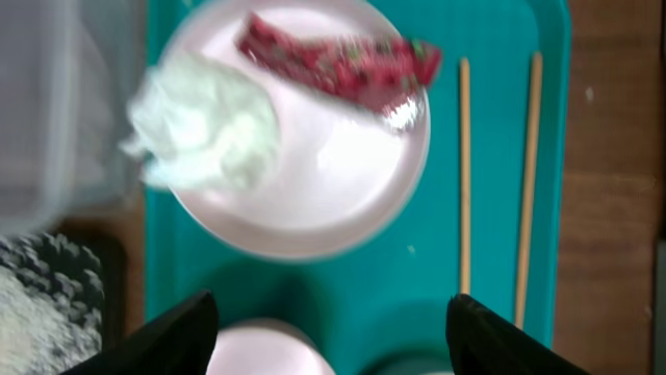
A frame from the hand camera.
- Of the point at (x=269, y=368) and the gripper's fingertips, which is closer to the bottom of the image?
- The point at (x=269, y=368) is nearer the bottom of the image than the gripper's fingertips.
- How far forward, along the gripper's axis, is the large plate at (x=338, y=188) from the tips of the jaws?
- Along where the gripper points, the separation between its tips and the large plate at (x=338, y=188) is 15.4 centimeters.
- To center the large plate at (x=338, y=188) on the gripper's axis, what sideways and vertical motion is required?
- The in-plane displacement from the gripper axis to the large plate at (x=338, y=188) amounts to 0.4 centimeters to the right and 3.7 centimeters down.
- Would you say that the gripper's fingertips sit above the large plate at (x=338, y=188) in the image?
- No.
